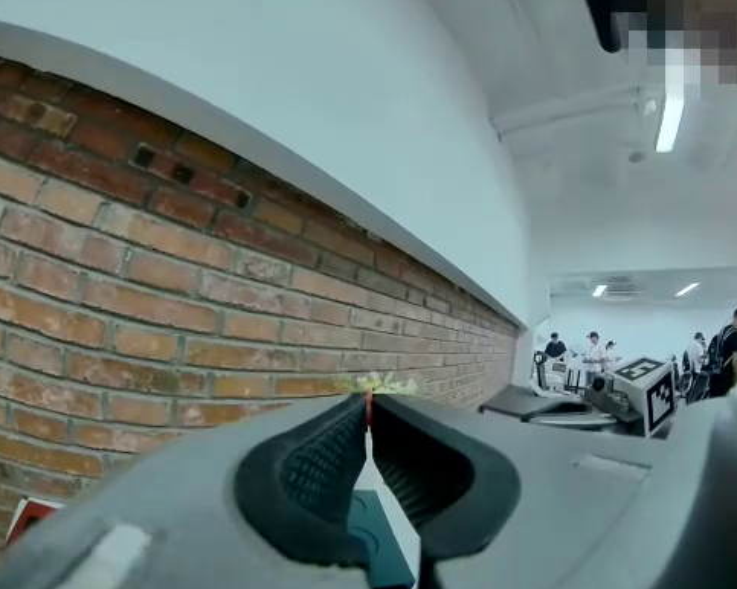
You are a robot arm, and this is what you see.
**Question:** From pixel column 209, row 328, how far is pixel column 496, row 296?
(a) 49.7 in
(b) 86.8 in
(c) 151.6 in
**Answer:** a

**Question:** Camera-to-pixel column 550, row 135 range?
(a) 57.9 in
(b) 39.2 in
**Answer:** a

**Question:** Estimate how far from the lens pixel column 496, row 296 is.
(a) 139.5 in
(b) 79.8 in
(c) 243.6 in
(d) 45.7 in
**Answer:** d

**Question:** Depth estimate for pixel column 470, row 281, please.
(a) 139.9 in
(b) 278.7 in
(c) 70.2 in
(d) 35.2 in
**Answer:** d

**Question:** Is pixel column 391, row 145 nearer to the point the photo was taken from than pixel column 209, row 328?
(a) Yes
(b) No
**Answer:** b

